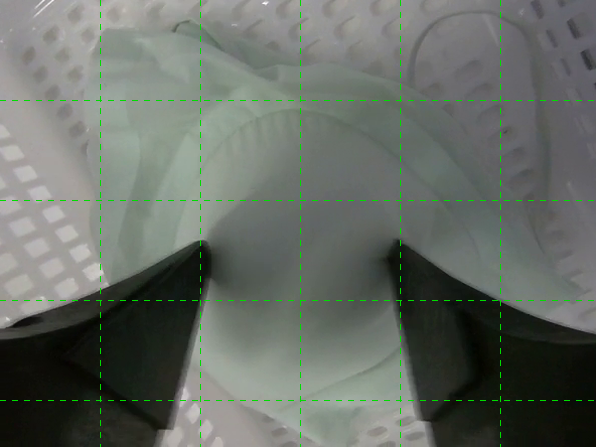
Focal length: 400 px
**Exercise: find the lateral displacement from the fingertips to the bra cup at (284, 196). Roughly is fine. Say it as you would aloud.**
four millimetres to the left

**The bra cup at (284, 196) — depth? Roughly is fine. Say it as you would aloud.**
one hundred thirty-five millimetres

